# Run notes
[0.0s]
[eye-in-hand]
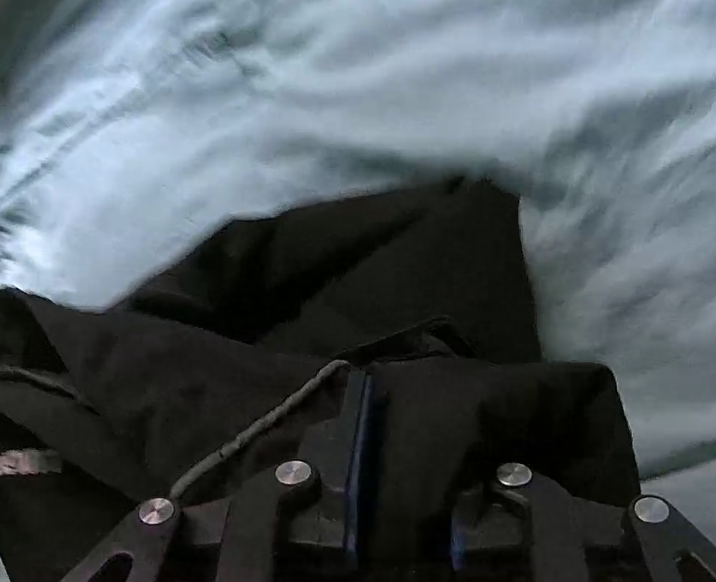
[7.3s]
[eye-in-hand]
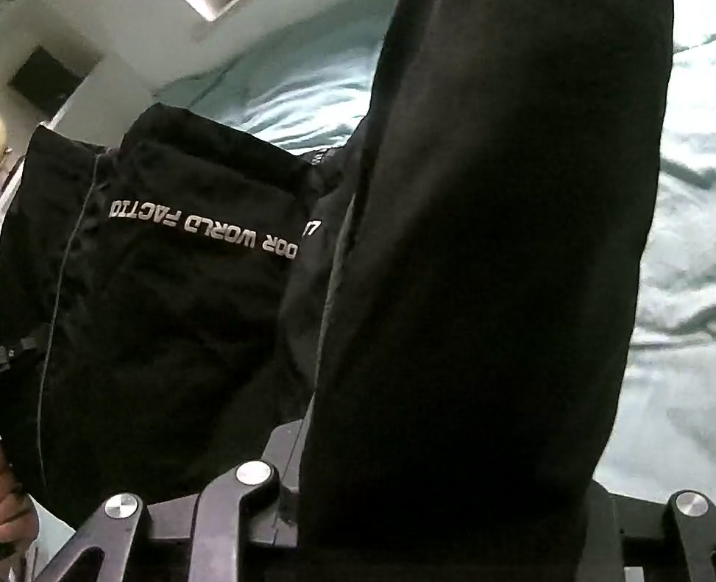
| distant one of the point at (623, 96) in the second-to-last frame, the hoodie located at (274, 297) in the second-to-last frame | The hoodie located at (274, 297) in the second-to-last frame. |
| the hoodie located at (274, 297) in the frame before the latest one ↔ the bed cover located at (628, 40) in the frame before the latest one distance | 7.4 in. |
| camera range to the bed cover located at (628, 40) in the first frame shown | 5.5 in. |
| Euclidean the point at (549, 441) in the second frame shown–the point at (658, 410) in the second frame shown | 10.2 in. |
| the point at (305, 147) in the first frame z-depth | 9.0 in. |
